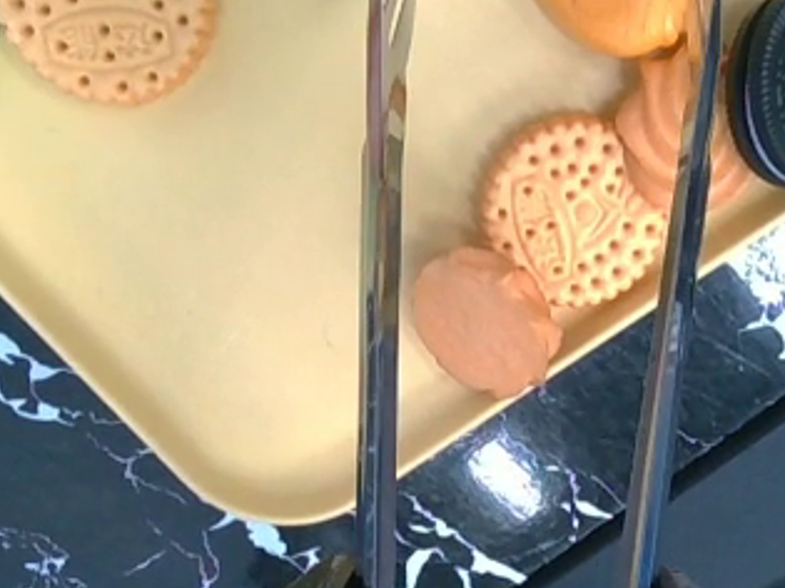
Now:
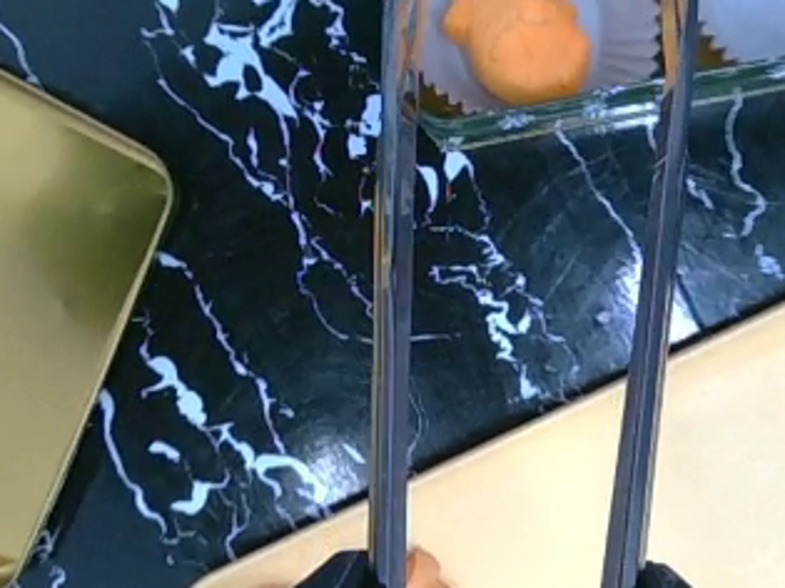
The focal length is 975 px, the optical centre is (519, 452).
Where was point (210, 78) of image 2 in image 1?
out of view
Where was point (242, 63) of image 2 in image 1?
out of view
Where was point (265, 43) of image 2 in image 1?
out of view
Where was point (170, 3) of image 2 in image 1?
out of view
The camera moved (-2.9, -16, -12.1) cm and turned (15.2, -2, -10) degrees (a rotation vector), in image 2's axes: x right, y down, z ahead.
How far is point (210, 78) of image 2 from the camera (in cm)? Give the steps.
In image 1: out of view, so can't triangulate
Depth by eye ≈ 33.0 cm
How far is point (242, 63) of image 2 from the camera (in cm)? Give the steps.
In image 1: out of view, so can't triangulate
Depth by eye ≈ 32.9 cm
